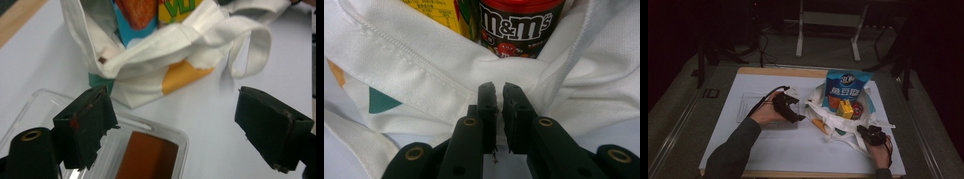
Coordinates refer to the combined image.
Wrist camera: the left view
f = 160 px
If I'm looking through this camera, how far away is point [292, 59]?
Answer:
10.6 in.
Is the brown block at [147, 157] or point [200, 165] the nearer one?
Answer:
The brown block at [147, 157].
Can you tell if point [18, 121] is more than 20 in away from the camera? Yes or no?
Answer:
No.
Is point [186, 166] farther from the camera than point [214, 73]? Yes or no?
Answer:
No.
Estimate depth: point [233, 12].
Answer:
11.5 in.
